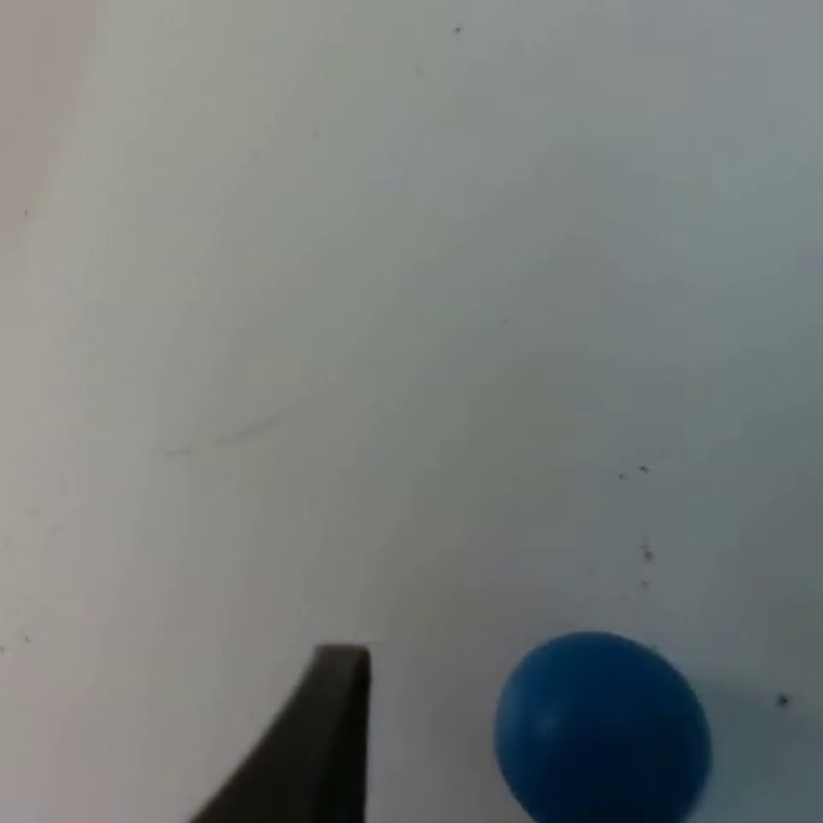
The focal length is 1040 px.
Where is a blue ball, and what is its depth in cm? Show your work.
Location: (600, 720)
Edges: (496, 727), (707, 727)
Apparent span = 707 − 496 = 211 px
Real span ≈ 4.4 cm
Depth = focal length × real span / apparent span = 1040 × 4.4 / 211 = 21.7 cm
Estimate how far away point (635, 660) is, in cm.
22.3
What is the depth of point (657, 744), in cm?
21.1
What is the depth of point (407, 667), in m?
0.245
